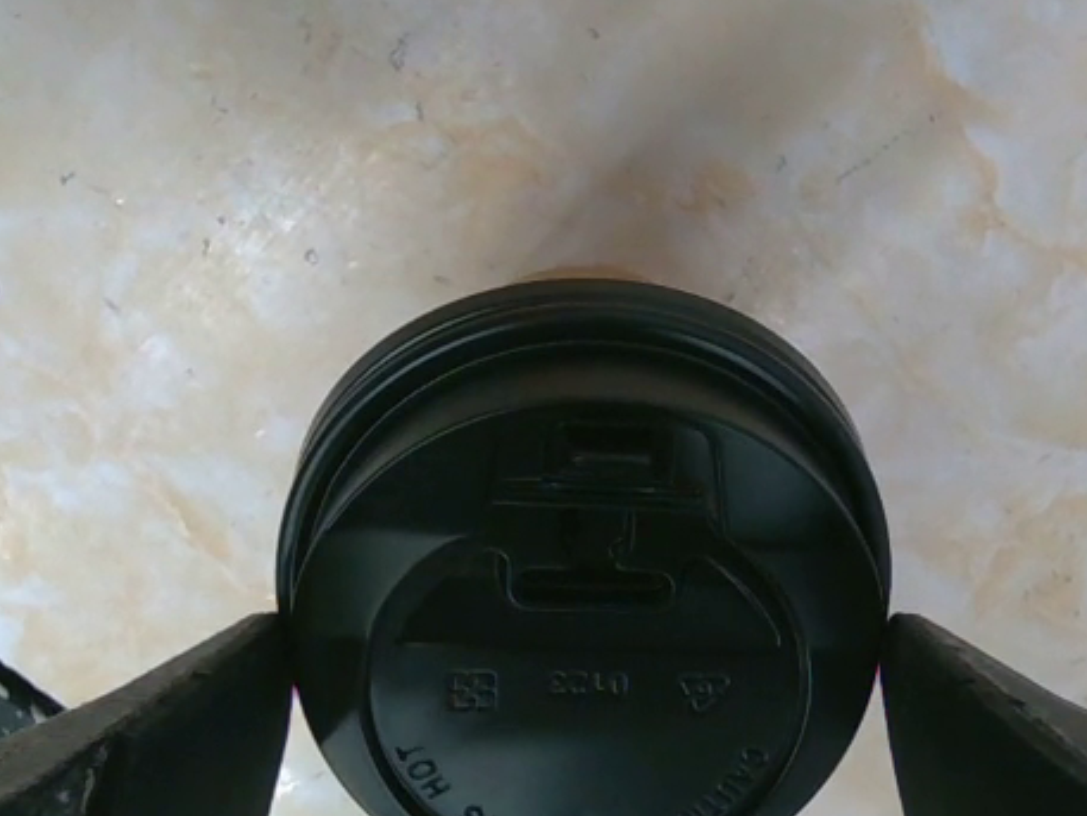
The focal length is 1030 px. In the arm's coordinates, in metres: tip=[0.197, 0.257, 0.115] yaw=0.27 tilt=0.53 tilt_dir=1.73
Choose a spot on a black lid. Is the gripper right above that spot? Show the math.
Black lid: at (581, 550)
Going straight down, the gripper lands at: (587, 629)
Gap right in the picture: about -0.001 m
Gap up in the picture: about 0.019 m
Picture right, in the arm's axes = (cos(yaw), sin(yaw)) = (cos(0.27), sin(0.27)) = (0.964, 0.267)
Picture up, in the arm's axes = (-sin(yaw), cos(yaw)) = (-0.267, 0.964)
Move = gap right * picture right + gap up * picture up = -0.001 * (0.964, 0.267) + 0.019 * (-0.267, 0.964) = (-0.006, 0.018) m
New position = tip + move = (0.197, 0.257) + (-0.006, 0.018) = (0.191, 0.275) m
Length of the move = sqrt((-0.006)^2 + 0.018^2) = 0.019 m
Lined up (within 0.02 m)? 0.019 < 0.02, so yes
